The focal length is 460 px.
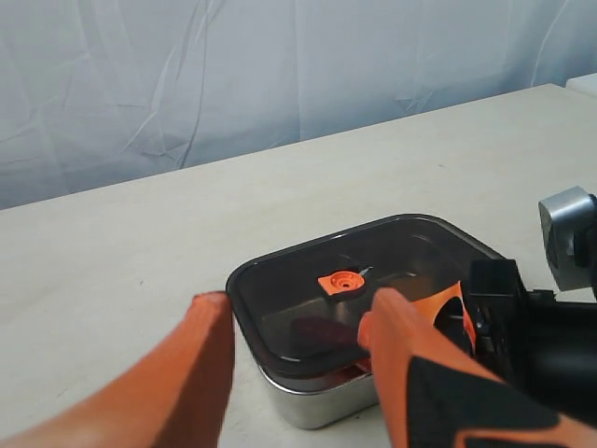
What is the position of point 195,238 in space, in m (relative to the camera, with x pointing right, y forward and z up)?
(-0.128, 0.575, -0.044)

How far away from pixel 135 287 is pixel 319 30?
0.51 meters

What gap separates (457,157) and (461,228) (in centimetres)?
19.6

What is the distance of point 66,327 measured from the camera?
0.46 m

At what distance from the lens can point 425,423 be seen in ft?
0.25

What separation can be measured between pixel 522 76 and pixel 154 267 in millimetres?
919

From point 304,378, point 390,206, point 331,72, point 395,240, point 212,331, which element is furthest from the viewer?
point 331,72

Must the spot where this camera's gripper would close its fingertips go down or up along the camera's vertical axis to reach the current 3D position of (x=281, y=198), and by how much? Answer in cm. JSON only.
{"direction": "up", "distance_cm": 3.9}

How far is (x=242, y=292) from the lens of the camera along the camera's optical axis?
1.337ft

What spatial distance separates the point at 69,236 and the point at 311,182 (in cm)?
33.2

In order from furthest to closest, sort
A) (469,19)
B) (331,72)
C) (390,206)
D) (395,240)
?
(469,19) → (331,72) → (390,206) → (395,240)

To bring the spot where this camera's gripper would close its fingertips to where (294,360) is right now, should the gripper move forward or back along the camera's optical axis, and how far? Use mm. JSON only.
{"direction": "forward", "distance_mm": 223}

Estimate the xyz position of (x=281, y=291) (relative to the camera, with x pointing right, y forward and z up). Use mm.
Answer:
(-15, 430, -83)

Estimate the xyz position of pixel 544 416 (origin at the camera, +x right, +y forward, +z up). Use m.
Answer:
(0.035, 0.065, -0.030)

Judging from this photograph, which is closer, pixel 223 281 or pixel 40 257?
pixel 223 281

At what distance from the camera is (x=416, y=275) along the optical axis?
46.4 cm

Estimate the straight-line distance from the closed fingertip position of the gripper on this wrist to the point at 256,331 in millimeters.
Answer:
263

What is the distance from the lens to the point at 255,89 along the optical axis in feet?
2.55

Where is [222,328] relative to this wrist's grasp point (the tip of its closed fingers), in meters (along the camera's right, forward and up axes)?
(-0.019, -0.016, 0.004)

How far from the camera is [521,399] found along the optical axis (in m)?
0.07

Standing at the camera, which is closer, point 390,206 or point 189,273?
point 189,273

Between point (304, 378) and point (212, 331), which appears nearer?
point (212, 331)

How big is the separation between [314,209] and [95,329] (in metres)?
0.30

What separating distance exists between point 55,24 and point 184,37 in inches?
6.62

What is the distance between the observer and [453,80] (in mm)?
959

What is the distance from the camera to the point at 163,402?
0.229 ft

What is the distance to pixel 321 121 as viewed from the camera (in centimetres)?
87.0
